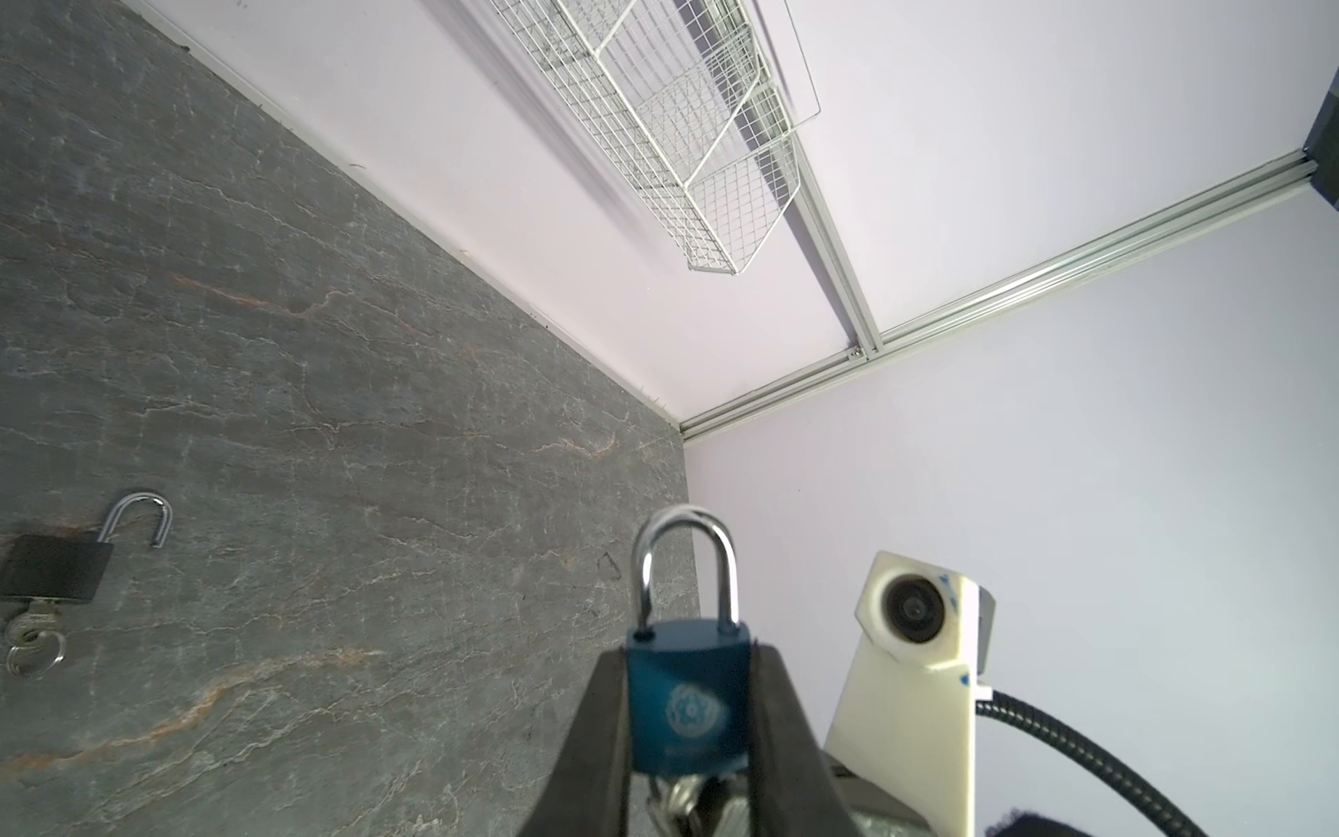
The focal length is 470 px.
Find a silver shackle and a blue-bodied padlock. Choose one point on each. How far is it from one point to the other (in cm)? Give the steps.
Silver shackle: at (681, 515), depth ≈ 9.4 cm
Blue-bodied padlock: at (685, 655), depth ≈ 8.8 cm
Difference across the image ≈ 2.3 cm
Depth difference = 9.4 − 8.8 = 0.6 cm
Distance = √(difference across the image² + depth difference²) = √(2.3² + 0.6²) = 2.4 cm
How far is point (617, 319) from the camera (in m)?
0.730
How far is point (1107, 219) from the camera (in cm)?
66.7
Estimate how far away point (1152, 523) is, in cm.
58.0
